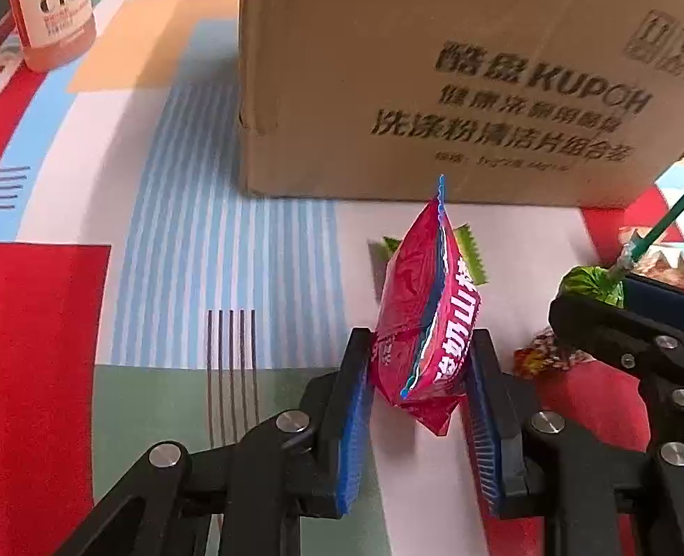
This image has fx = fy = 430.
Between the surface at (285, 219) and the surface at (81, 150), the distance is 12.9 centimetres.
Seen from the camera, the surface at (177, 157) lies at a depth of 20.7 centimetres.
Comparing the surface at (450, 84) and the surface at (474, 310), the smaller distance from the camera belongs to the surface at (474, 310).
From where the picture was taken, the surface at (346, 66) is about 13.1 centimetres away.
Between the surface at (285, 219) and the surface at (538, 6), the object deeper in the scene is the surface at (285, 219).
The depth of the surface at (81, 150) is 20.1 centimetres.
From the surface at (177, 157) to the surface at (346, 66) it is 11.6 centimetres.
